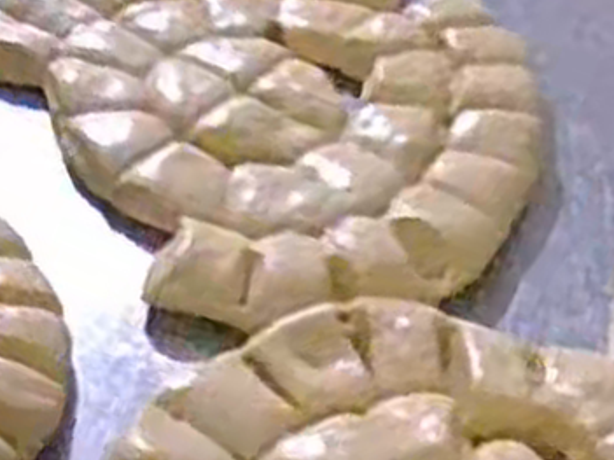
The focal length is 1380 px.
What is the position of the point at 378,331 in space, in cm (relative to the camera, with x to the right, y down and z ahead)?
(3.0, 4.3, 58.8)

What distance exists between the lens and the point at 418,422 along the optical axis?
554mm

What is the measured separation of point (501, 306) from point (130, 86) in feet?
0.72

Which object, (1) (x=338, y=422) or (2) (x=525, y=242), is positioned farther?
(2) (x=525, y=242)

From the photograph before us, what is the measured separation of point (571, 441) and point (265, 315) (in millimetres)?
138

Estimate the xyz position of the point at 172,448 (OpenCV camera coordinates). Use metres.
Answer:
(-0.051, 0.084, 0.527)

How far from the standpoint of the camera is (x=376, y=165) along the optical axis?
2.220ft

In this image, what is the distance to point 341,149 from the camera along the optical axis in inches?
26.96

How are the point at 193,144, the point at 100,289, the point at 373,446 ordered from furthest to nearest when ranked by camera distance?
1. the point at 193,144
2. the point at 100,289
3. the point at 373,446

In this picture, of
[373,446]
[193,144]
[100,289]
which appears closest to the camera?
[373,446]

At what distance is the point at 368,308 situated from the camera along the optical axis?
596mm

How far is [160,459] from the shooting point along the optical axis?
524 millimetres

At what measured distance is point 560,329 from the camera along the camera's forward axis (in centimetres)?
62.7

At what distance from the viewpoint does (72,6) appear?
0.75 metres

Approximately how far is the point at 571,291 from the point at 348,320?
0.369ft

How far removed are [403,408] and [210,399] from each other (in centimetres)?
7.7

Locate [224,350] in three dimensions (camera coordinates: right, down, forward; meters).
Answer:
(-0.035, 0.051, 0.586)

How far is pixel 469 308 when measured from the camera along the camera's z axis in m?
0.62

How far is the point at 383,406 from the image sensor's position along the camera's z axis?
562 mm

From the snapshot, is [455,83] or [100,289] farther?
[455,83]

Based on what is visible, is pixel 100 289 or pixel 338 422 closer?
pixel 338 422

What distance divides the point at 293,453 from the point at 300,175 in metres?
0.17

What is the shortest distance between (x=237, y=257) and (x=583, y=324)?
156mm
